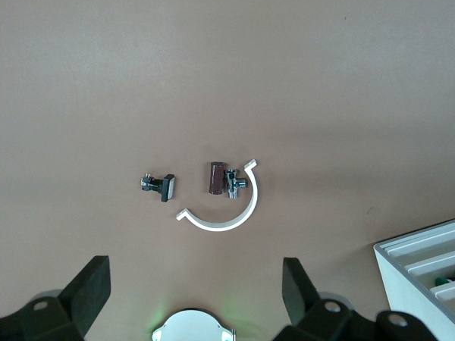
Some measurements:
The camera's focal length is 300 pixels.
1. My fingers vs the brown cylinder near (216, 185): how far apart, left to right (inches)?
Right: 0.5 inches.
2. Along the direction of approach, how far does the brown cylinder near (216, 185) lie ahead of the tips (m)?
~0.414 meters.
